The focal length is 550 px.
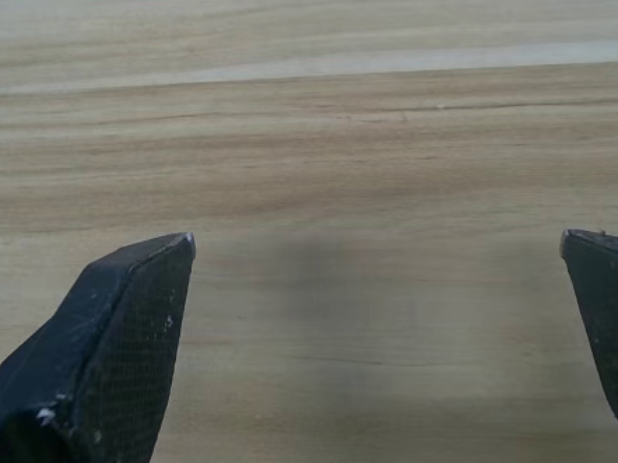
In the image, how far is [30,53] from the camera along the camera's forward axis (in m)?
0.198

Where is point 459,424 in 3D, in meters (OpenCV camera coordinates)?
(0.028, 0.036, 0.103)

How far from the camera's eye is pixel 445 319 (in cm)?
11.7

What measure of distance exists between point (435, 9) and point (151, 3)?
0.105 m

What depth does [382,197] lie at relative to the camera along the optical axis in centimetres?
13.9

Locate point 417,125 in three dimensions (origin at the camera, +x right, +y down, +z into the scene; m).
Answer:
(0.030, -0.030, 0.151)

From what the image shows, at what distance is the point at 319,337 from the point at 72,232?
7.4cm

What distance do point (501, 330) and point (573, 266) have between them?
25mm

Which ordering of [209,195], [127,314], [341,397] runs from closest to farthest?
[127,314], [341,397], [209,195]

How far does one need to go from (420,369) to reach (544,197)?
55 mm

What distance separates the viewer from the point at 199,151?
0.517 ft

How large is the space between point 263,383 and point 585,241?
6.7 centimetres

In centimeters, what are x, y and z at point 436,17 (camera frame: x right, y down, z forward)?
(4.2, -7.1, 17.7)

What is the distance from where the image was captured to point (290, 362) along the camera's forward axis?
11.6cm

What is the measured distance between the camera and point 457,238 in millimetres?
129

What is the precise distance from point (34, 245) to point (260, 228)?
0.198 feet

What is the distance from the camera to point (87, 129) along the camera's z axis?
0.557 ft

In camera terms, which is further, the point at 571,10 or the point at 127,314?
the point at 571,10

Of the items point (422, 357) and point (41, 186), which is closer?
point (422, 357)

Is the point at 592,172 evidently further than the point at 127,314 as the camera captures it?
Yes

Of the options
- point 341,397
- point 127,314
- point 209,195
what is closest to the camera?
point 127,314

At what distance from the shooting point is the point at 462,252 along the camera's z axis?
12.6 centimetres

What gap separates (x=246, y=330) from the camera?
12.2 centimetres
